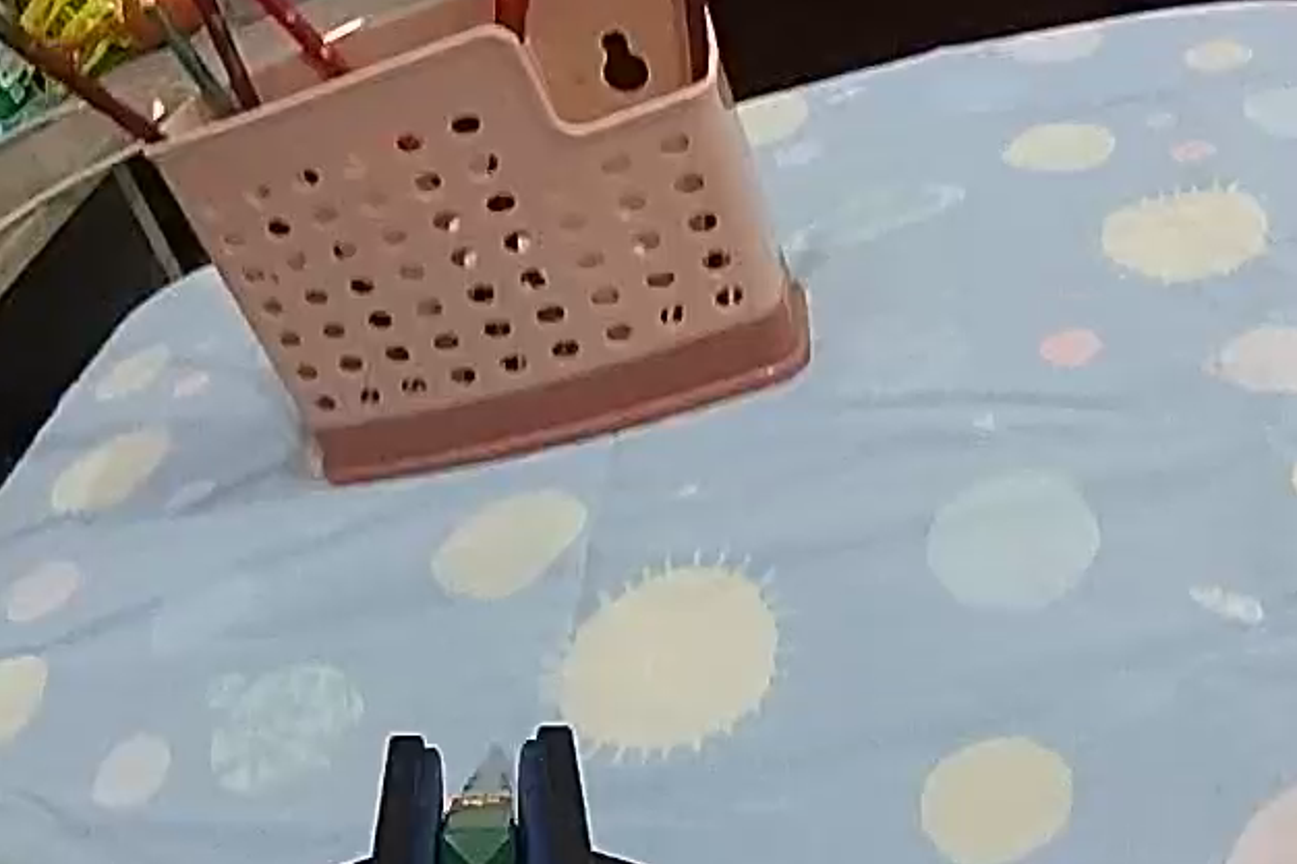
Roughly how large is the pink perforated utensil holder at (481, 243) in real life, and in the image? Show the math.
Actual span ≈ 15.8 cm
Edges: (401, 15), (559, 440)
Apparent span = √((559 - 401)² + (440 - 15)²) = 453 px
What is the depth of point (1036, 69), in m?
0.533
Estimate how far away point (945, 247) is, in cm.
44.5
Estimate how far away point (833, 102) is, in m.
0.580
